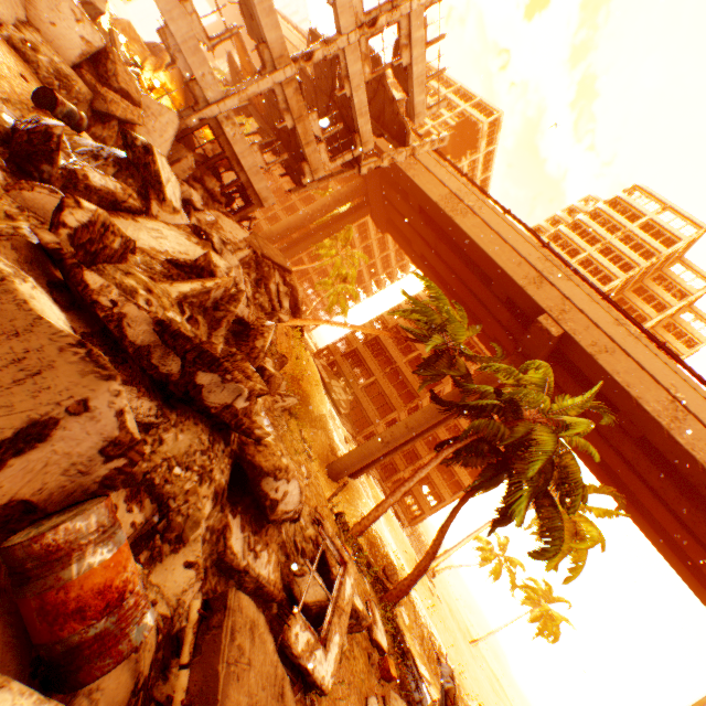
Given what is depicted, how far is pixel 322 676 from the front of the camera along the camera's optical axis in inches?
204

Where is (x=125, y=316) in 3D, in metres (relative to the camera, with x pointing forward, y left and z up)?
(3.68, 2.37, 0.39)

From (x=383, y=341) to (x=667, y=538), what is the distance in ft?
97.5

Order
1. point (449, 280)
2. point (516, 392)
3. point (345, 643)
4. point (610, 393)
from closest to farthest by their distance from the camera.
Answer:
point (345, 643) → point (516, 392) → point (610, 393) → point (449, 280)

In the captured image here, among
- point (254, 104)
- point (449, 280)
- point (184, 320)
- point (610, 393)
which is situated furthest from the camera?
point (449, 280)

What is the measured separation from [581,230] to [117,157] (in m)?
51.7

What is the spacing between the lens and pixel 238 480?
5.25m

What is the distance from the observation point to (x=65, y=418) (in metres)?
2.24

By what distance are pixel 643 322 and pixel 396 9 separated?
1799 inches

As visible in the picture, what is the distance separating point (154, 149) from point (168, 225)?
1.71m

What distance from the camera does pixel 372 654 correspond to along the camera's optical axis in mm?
7910

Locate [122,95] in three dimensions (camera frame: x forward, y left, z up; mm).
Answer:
(10578, 6892, 7719)

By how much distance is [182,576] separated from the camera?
12.0ft

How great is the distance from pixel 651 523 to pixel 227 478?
32.1 m

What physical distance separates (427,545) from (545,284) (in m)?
49.8

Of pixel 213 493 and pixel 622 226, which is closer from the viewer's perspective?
pixel 213 493

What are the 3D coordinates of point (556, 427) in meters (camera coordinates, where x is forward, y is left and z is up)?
(15.16, -8.74, -3.20)

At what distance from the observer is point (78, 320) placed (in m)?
3.51

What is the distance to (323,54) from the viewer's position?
1441 centimetres

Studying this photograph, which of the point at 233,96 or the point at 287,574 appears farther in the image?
the point at 233,96

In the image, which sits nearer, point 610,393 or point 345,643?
point 345,643

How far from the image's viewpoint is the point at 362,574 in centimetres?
1065

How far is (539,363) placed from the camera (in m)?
14.8
